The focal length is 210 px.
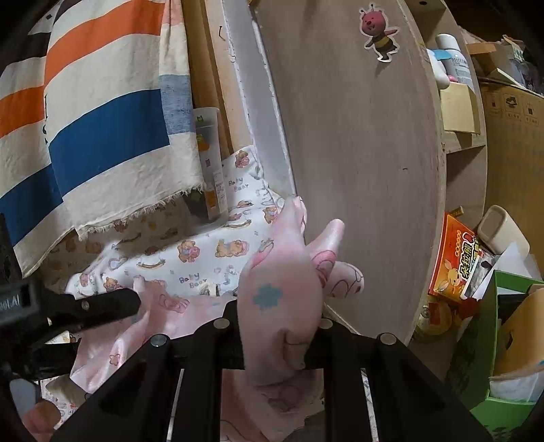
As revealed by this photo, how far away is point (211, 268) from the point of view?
27.3 centimetres

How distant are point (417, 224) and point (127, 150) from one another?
24.9cm

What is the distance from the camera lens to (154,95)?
144 millimetres

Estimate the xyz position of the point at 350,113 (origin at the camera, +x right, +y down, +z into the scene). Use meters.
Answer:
(0.065, -0.096, 0.145)

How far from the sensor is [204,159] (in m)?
0.233

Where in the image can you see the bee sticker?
[377,32]

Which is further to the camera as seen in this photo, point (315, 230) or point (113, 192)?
point (315, 230)

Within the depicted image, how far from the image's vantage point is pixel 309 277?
8.7cm

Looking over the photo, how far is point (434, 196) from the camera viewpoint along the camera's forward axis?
0.357 ft

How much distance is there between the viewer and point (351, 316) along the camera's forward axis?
24.9cm

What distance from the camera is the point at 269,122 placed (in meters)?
0.273

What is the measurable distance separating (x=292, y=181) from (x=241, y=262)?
0.440 feet

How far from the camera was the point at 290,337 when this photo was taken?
0.232 feet

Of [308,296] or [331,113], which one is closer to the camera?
[308,296]

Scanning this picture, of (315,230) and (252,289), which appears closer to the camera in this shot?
(252,289)

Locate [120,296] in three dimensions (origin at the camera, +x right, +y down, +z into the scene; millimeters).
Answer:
(-94, 42, 100)

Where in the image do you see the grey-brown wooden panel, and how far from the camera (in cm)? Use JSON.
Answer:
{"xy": [357, 169], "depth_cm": 16.8}

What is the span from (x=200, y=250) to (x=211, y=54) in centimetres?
35.3

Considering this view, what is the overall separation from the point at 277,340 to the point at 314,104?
205mm
